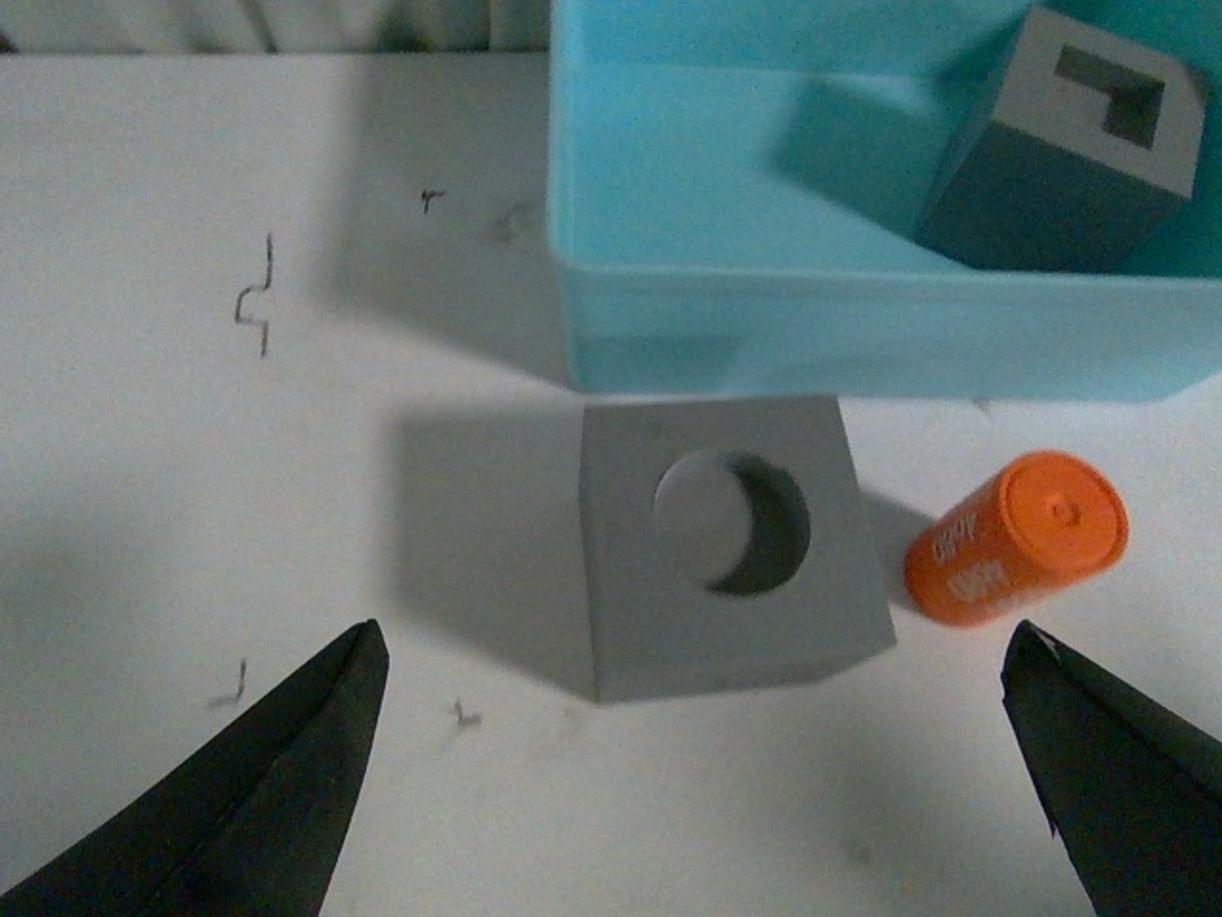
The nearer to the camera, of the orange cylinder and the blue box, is the orange cylinder.
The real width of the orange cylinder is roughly 1.7 in.
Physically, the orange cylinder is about 3.4 in in length.
